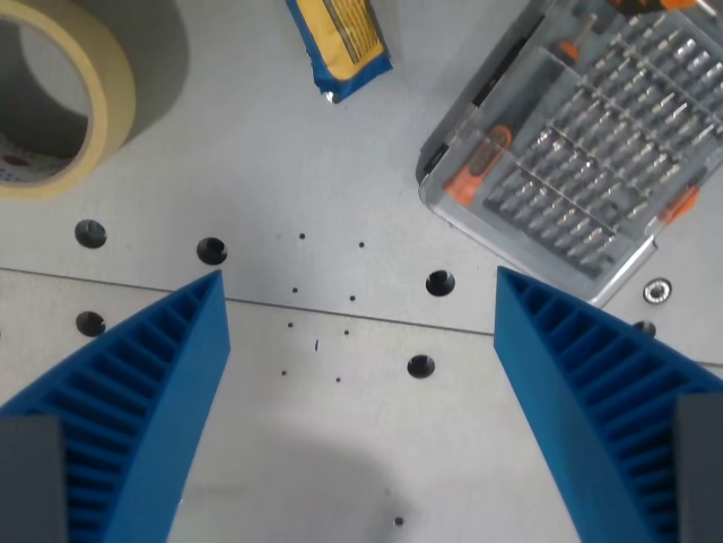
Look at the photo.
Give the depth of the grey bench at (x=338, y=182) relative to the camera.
0.392 metres.
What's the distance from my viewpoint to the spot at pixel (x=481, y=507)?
0.494 metres.
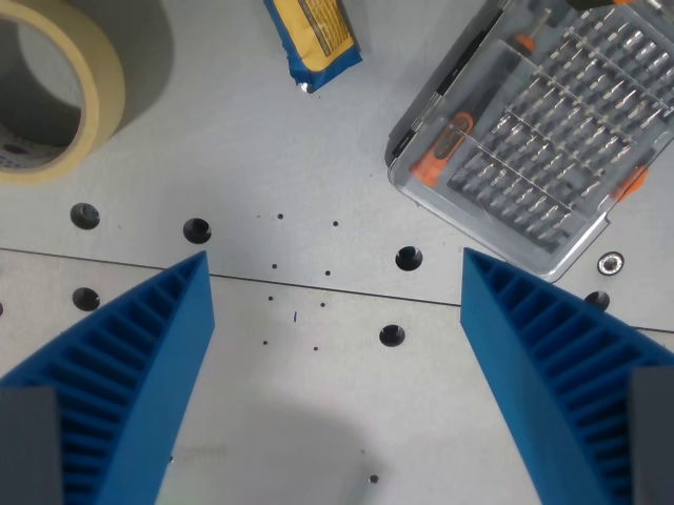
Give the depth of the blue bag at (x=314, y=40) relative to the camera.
0.337 metres.
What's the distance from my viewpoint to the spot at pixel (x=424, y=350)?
0.453 metres.
